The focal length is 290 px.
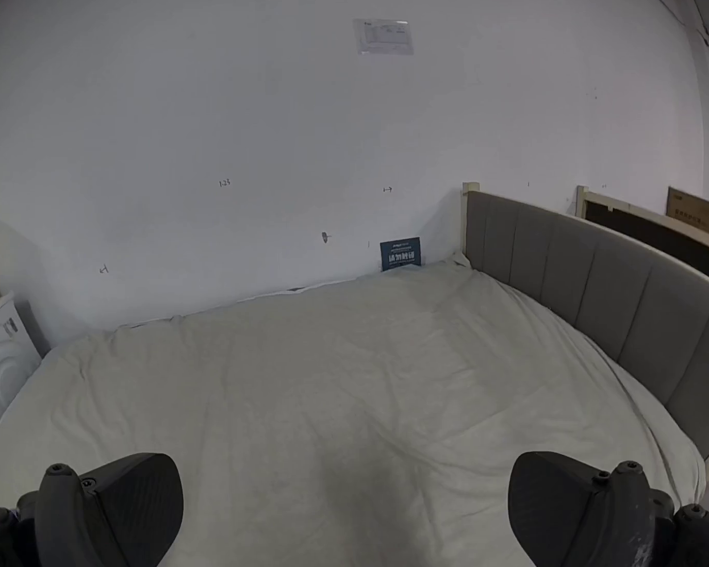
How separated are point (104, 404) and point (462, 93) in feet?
5.488

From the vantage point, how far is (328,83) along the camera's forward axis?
3.056 ft

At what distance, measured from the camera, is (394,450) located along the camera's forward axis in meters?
0.449

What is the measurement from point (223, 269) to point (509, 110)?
144.4 centimetres

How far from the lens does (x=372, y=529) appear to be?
324 mm

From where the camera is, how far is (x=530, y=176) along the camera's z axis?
4.045 feet

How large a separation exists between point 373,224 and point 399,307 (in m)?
0.423

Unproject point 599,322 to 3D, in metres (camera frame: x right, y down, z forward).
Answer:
(0.582, 0.077, 0.532)

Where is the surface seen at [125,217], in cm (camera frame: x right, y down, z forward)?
(-91.0, -28.8, 92.1)

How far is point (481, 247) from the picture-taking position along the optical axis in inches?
41.27

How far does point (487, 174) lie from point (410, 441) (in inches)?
46.25

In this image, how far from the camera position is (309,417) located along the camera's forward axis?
1.771 feet

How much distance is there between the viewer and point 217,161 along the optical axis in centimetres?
94.9

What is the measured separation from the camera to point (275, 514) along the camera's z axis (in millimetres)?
350

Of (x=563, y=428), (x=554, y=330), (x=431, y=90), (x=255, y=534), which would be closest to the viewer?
(x=255, y=534)

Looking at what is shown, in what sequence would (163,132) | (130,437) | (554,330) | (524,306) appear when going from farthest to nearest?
(163,132) > (524,306) > (554,330) > (130,437)

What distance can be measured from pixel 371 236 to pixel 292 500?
99.3 centimetres

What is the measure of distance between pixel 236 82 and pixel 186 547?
1295 millimetres

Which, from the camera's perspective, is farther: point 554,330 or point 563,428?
point 554,330

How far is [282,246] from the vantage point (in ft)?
3.687

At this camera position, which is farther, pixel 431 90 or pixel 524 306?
pixel 431 90

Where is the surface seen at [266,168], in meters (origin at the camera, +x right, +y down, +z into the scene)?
(-0.319, -0.431, 1.004)

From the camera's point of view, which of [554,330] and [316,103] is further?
[316,103]
